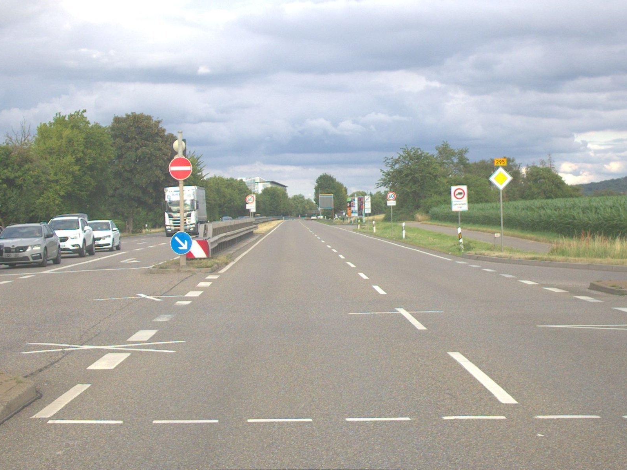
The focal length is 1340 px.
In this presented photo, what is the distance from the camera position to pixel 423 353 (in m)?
14.7

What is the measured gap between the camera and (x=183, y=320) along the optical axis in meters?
19.2

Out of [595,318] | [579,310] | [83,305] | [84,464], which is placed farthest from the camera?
[83,305]

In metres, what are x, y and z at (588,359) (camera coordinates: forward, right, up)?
(14.15, 2.89, -1.30)

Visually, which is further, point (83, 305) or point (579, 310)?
point (83, 305)

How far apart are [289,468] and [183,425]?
1787 millimetres

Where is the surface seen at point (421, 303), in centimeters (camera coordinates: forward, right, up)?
(2327, 187, -118)

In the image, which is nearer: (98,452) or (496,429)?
(98,452)

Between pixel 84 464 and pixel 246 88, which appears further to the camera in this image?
pixel 246 88

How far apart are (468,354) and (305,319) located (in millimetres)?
5089

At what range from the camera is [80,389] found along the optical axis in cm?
1170

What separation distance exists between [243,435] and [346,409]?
1329mm

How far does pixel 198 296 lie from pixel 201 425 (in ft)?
50.3

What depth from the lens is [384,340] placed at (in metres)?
16.3

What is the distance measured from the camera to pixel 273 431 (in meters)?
9.43

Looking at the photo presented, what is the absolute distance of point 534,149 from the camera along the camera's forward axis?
45.2m

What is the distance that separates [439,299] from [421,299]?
35 centimetres

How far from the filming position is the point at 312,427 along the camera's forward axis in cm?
955

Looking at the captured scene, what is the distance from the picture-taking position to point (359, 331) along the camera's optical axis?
58.0 ft

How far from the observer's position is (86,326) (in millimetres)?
18486

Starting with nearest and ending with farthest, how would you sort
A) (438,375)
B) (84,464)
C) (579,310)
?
1. (84,464)
2. (438,375)
3. (579,310)

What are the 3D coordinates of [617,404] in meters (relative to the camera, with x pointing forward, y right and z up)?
(10.83, 2.45, -1.35)

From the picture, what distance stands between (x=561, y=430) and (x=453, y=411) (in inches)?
43.1
